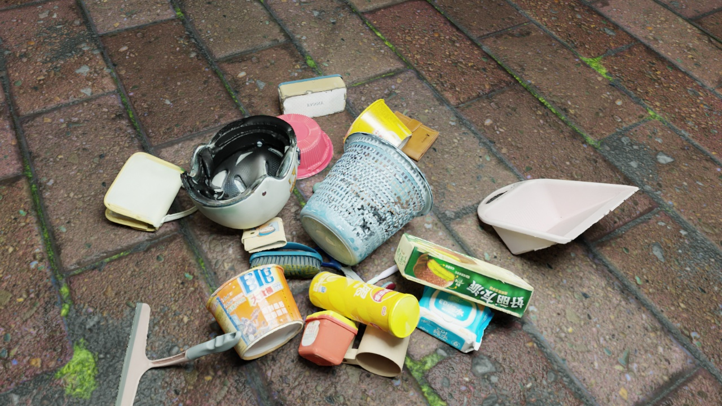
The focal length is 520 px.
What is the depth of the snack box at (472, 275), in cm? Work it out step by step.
Edge pixels: (395, 252), (529, 299)
True size ~ 26.5 cm
Size in pixels = sqrt((529 - 395)**2 + (299 - 252)**2) = 142 px
Depth = focal length * true size / size in pixels = 520 * 26.5 / 142 = 97.0 cm
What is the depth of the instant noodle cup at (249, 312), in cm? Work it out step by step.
Edge pixels: (207, 309), (283, 268)
True size ~ 15.0 cm
Size in pixels = sqrt((283 - 207)**2 + (309 - 268)**2) = 86 px
Depth = focal length * true size / size in pixels = 520 * 15.0 / 86 = 90.7 cm
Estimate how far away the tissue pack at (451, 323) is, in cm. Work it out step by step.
Edge pixels: (419, 301), (486, 327)
True size ~ 13.6 cm
Size in pixels = sqrt((486 - 419)**2 + (327 - 301)**2) = 72 px
Depth = focal length * true size / size in pixels = 520 * 13.6 / 72 = 98.2 cm
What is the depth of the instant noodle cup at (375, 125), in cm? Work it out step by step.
Edge pixels: (345, 135), (411, 135)
True size ~ 15.5 cm
Size in pixels = 411 - 345 = 66 px
Depth = focal length * true size / size in pixels = 520 * 15.5 / 66 = 122.1 cm
